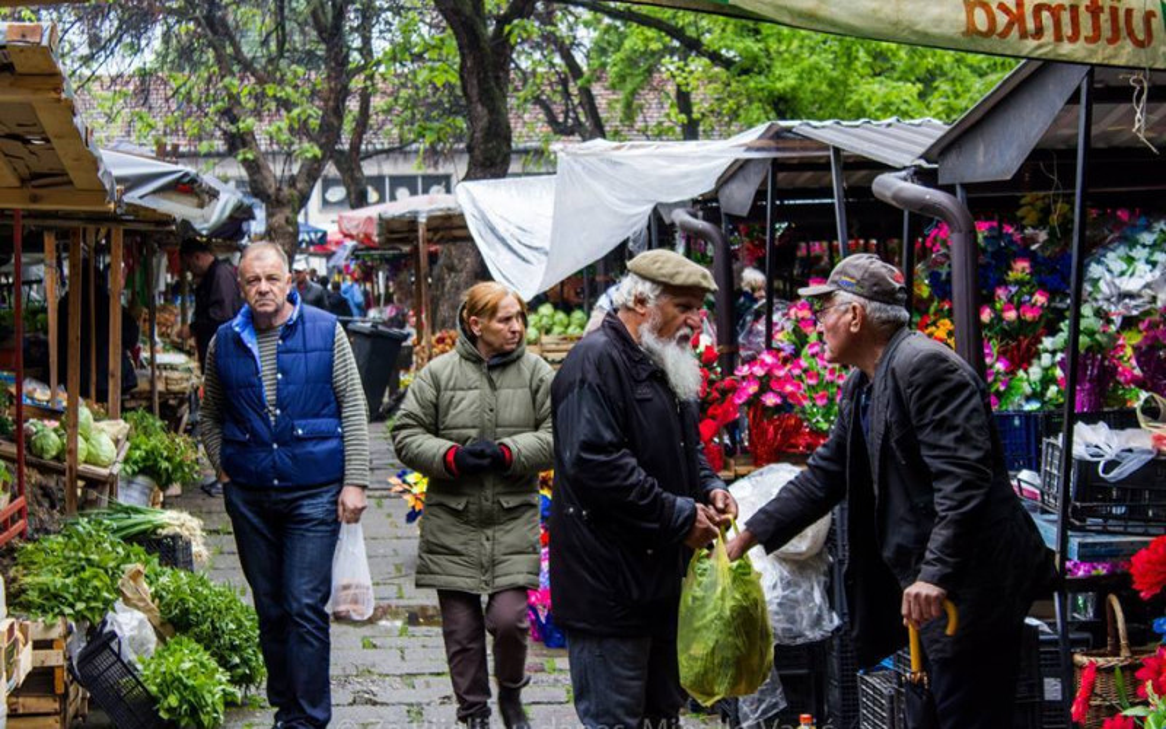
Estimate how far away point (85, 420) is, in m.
9.148
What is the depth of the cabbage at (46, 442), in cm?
840.6
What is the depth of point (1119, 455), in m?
5.055
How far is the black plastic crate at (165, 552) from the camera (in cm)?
776.6
